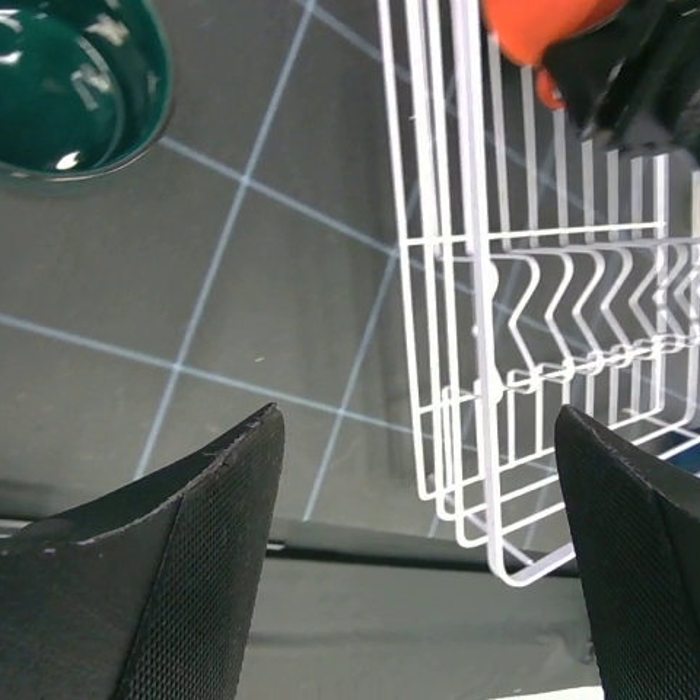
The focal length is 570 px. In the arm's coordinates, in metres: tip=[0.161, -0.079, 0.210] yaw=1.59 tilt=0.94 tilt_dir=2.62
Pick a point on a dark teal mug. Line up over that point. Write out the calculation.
Dark teal mug: pixel (69, 79)
Where the gripper would land: (206, 353)
Error right in the image ≈ -0.059 m
Error up in the image ≈ 0.129 m
Image right, in the arm's axes = (cos(yaw), sin(yaw)) = (cos(1.59), sin(1.59)) = (-0.019, 1.000)
Image up, in the arm's axes = (-sin(yaw), cos(yaw)) = (-1.000, -0.019)
Move = error right * image right + error up * image up = -0.059 * (-0.019, 1.000) + 0.129 * (-1.000, -0.019) = (-0.128, -0.061) m
New position = tip + move = (0.161, -0.079) + (-0.128, -0.061) = (0.033, -0.140) m
Distance to move = sqrt((-0.128)^2 + (-0.061)^2) = 0.142 m
Lined up before moving (within 0.02 m)? 0.142 >= 0.02, so no
